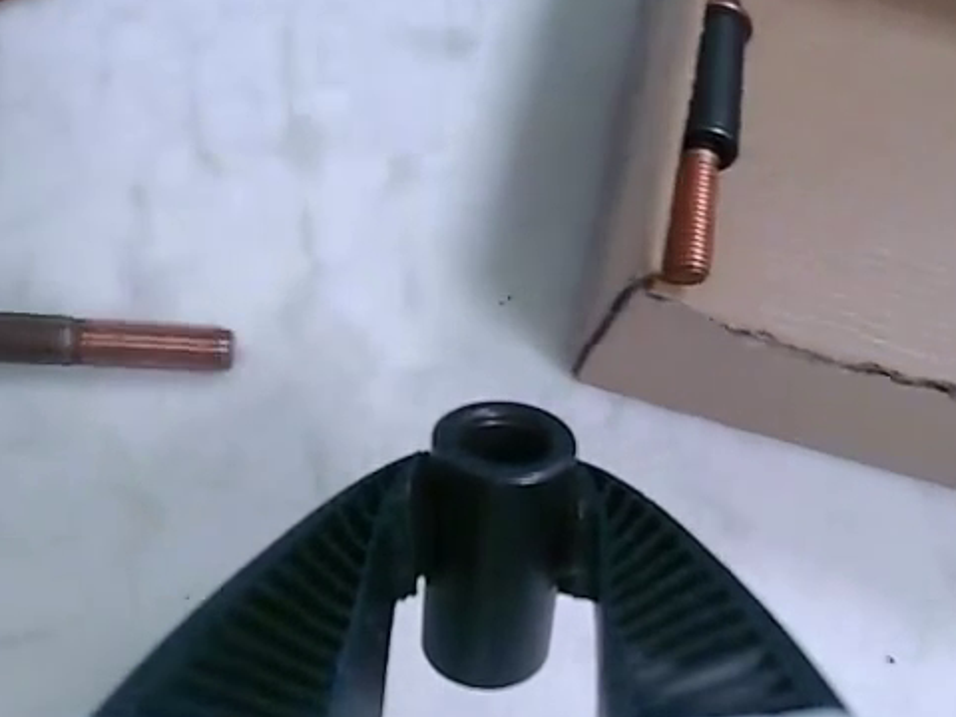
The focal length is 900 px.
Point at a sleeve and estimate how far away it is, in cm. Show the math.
Location: (498, 546)
Edge pixels: (500, 403), (500, 688)
Apparent size = 688 − 403 = 285 px
Actual size ≈ 4.1 cm
Depth = focal length × actual size / apparent size = 900 × 4.1 / 285 = 12.9 cm
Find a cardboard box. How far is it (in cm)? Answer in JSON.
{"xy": [827, 411], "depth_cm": 17.3}
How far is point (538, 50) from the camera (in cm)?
22.4
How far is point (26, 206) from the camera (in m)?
0.188
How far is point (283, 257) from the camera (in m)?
0.194
